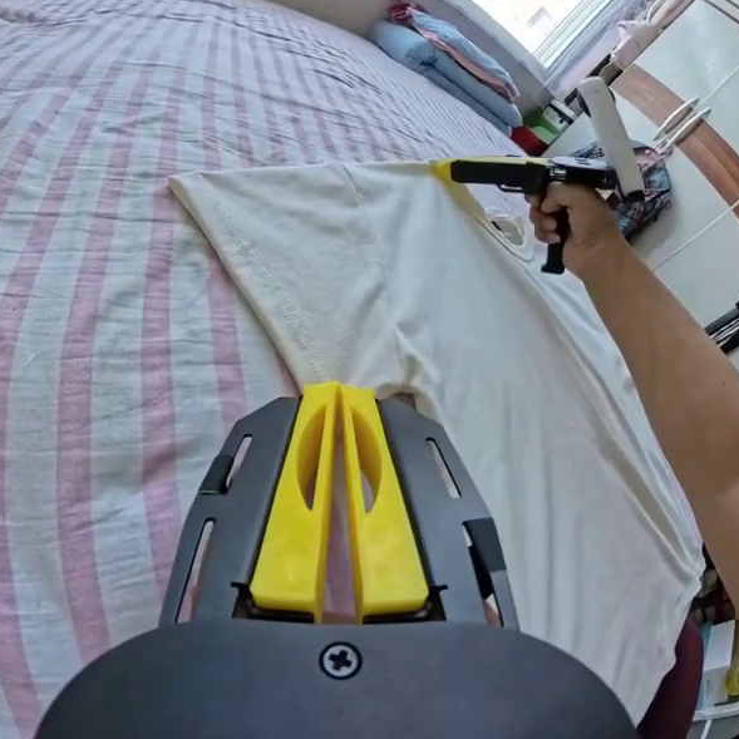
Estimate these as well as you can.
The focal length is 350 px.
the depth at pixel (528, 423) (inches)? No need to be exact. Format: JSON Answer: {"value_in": 10}
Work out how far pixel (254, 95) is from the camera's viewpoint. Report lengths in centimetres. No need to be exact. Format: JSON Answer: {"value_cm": 31}
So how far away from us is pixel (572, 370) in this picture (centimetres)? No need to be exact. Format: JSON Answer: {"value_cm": 35}
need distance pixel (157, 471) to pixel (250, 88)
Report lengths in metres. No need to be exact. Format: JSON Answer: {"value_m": 0.42}
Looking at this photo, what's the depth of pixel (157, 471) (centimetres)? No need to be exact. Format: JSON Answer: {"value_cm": 11}
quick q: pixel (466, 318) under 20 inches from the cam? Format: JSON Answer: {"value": true}
